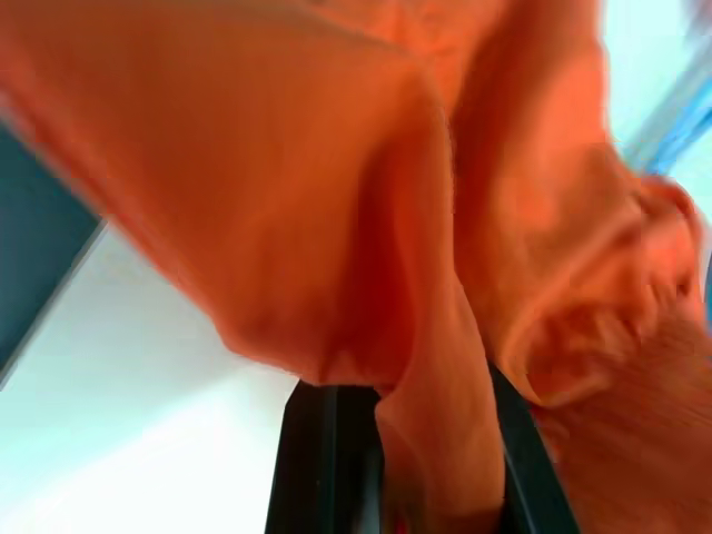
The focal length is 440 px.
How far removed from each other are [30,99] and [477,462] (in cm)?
10.5

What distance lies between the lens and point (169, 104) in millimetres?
88

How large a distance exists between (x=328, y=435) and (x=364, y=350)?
1.2cm

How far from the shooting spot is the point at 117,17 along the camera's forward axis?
0.09 metres

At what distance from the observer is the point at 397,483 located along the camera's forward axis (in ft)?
0.20

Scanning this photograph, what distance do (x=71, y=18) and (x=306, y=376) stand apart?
0.284 feet

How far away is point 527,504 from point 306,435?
0.03 meters

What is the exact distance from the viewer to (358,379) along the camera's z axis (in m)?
0.06

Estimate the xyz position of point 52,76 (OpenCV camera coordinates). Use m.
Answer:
(-0.060, -0.038, 0.087)

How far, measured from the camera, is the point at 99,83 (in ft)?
0.29

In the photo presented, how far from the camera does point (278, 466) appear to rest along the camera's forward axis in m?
0.06

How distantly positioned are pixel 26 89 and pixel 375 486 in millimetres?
99

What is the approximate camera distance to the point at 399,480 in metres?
0.06

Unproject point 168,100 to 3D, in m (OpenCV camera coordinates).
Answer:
(-0.037, -0.033, 0.088)

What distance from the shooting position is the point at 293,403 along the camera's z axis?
62mm

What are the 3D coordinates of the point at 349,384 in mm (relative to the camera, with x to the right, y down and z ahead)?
(0, 17, 62)

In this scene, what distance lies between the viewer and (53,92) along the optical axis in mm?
88
